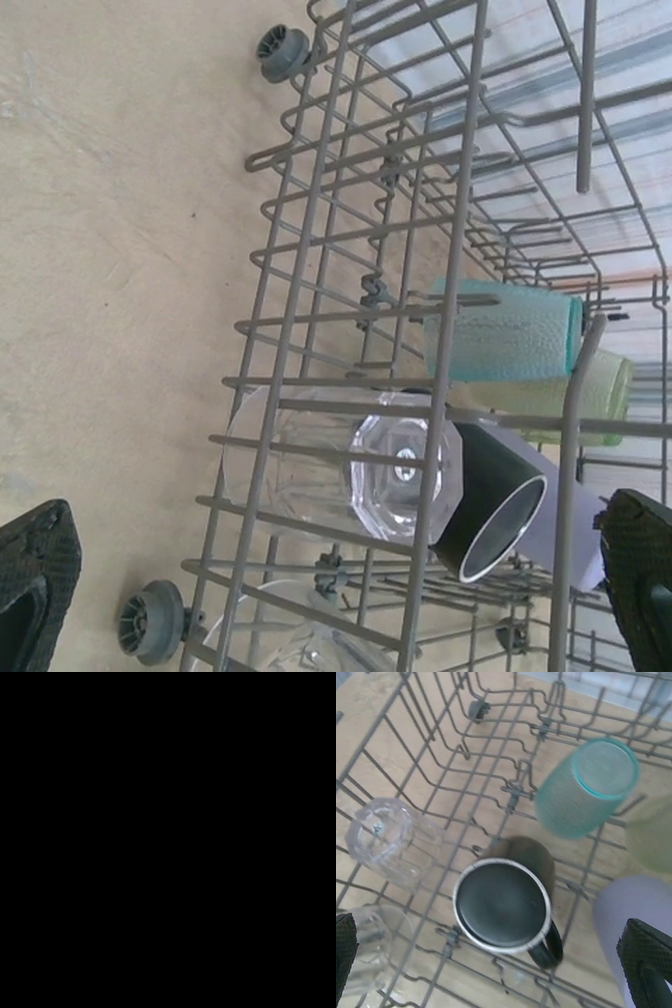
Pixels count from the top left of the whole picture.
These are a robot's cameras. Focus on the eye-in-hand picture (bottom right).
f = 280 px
(1) Distance of the teal cup at (585,787) from the lens, in inches?
Solution: 8.7
(2) How far away does the black mug at (505,903) sit from the point where this was shot, in inches?
Solution: 8.9
(3) Depth of the point at (569,904) minus depth of the pale purple cup at (634,902), in inches?
Solution: 4.2
(4) How much distance separates the camera from the point at (375,892), in inches?
Solution: 13.6
(5) Distance from camera: which is greater, the point at (446,889) or the point at (638,720)?
Solution: point at (638,720)
